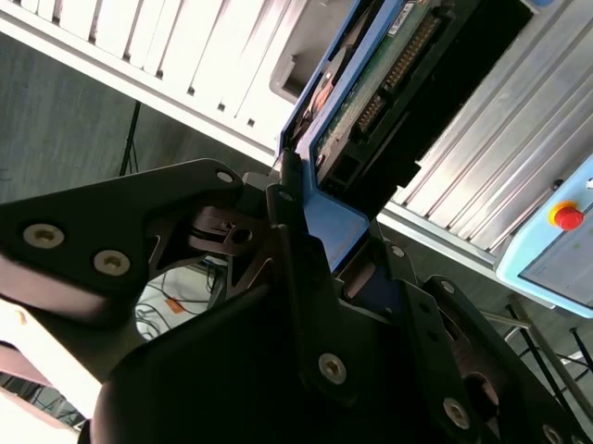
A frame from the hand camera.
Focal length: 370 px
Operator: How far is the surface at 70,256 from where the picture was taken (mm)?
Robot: Its depth is about 70 millimetres.
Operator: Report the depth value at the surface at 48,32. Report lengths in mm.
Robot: 406 millimetres.
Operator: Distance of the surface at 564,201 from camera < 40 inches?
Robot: Yes
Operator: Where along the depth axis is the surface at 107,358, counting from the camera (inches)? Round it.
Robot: About 3 inches.
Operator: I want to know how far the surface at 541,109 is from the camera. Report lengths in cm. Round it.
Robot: 44 centimetres or so.
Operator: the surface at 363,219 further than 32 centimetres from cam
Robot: No
